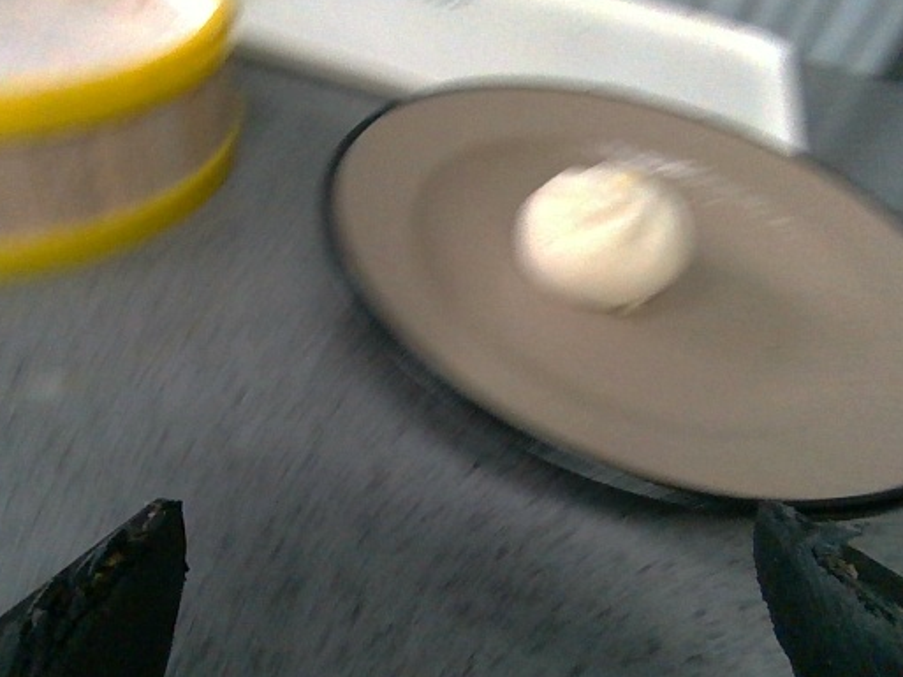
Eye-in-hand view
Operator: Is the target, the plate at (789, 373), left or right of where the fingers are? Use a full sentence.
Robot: Horizontally, the plate at (789, 373) is offset from the gripper to the right.
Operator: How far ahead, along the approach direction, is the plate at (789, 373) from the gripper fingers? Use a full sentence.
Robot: Only counting the approach direction, the plate at (789, 373) is forward of the fingertip plane by 12.1 cm.
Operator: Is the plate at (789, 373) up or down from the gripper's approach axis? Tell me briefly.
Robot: Move down.
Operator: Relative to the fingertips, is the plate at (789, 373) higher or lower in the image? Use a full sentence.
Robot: The plate at (789, 373) is higher in the image.
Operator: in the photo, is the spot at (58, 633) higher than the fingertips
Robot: No.
